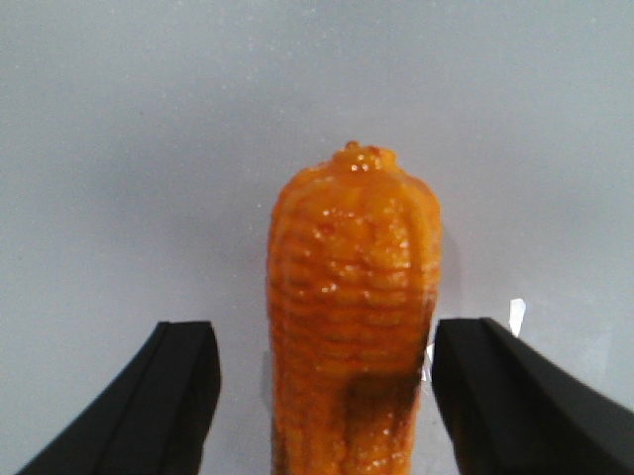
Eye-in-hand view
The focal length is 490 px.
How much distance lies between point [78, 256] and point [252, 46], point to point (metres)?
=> Approximately 0.090 m.
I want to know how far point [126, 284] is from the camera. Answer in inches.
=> Its depth is about 6.5 in.
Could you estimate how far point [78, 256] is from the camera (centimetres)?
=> About 16.5 cm from the camera.
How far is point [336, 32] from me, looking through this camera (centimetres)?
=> Roughly 14.0 cm.
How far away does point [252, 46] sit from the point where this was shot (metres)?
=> Approximately 0.144 m.
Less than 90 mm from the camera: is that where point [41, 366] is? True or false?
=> false
